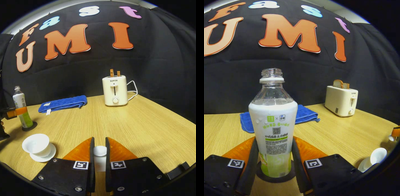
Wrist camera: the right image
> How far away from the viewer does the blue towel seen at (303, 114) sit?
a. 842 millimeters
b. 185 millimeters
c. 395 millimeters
c
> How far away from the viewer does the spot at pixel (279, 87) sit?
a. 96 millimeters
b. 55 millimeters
a
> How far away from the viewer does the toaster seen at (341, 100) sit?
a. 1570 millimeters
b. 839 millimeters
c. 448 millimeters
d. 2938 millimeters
c
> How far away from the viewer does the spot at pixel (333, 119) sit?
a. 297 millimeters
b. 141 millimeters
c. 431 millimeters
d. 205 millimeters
c
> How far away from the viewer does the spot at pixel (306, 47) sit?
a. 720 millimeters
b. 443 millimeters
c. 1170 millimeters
b
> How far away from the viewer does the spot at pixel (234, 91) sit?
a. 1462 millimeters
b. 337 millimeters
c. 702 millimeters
b
